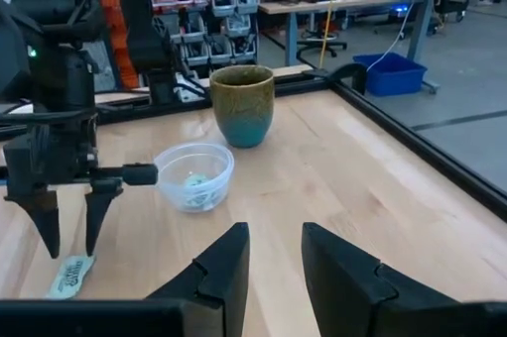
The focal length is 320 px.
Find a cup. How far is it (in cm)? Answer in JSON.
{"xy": [233, 100], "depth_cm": 46.1}
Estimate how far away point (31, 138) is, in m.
0.274
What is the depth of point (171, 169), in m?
0.434
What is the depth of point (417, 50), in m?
2.767
